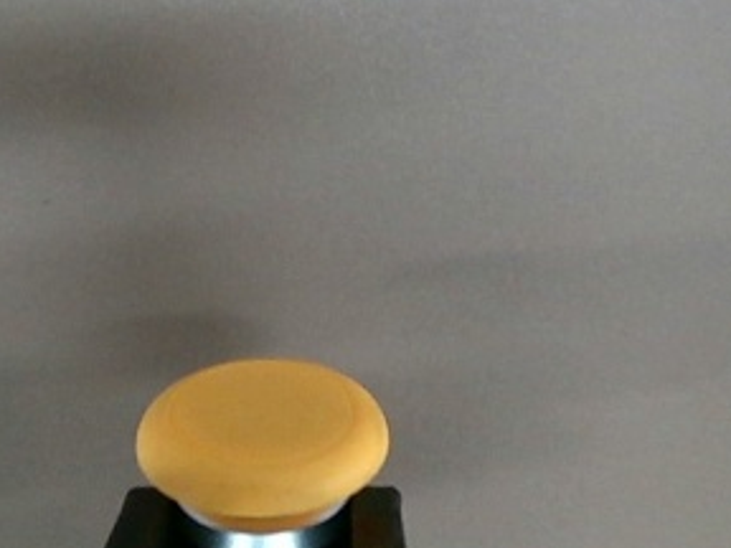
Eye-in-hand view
point (21, 148) range from camera	200 millimeters.
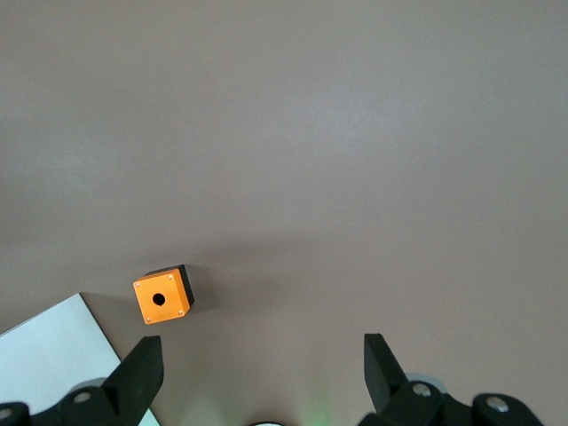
point (533, 365) range from camera	643 millimeters.
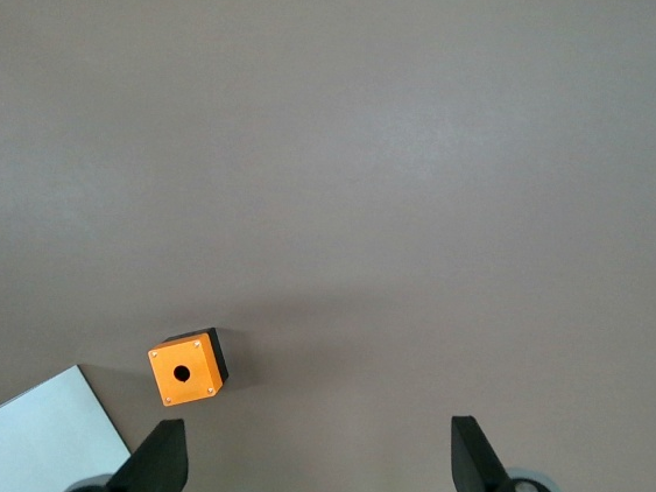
point (23, 196) range from camera	645 millimeters.
